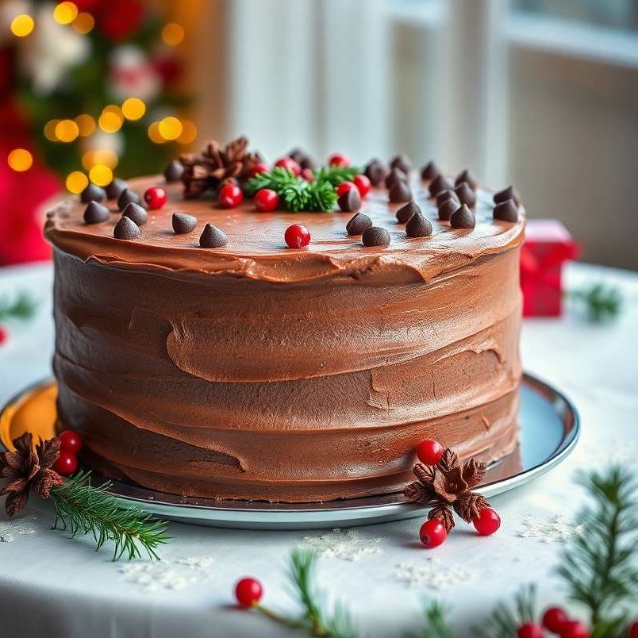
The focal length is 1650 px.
Query: depth of the red gift box at <544, 266>
A) 105.7 centimetres
B) 181.8 centimetres
C) 61.5 centimetres
Result: A
Query: What's the camera depth reading for the silver cake platter at <259, 515>?
A) 73.0 centimetres
B) 41.9 centimetres
C) 24.0 centimetres
Result: A
Query: What is the distance between the camera and the chocolate cake at <288, 336>?
A) 143.8 centimetres
B) 279.0 centimetres
C) 541.4 centimetres
D) 74.1 centimetres
Result: D
Query: quick q: the evergreen sprig at <105, 518> under 30 centimetres from the cam?
A) No
B) Yes
Result: A
Query: Check whether the distance from the camera to pixel <407, 558> exceeds 40 centimetres.
A) No
B) Yes
Result: B
Query: Along the viewing direction, how far away is pixel <93, 532>?
A) 38.4 centimetres
B) 74.1 centimetres
Result: B
Query: Checking: how far is pixel <135, 408> from my camera right now?
A) 77.5 centimetres
B) 27.4 centimetres
C) 38.8 centimetres
D) 54.8 centimetres
Result: A
Query: What's the as-the-crow-flies distance from the red gift box at <544, 266> to the chocolate cake at <288, 336>?
A) 268.9 centimetres
B) 35.8 centimetres
C) 137.4 centimetres
D) 70.2 centimetres
Result: B
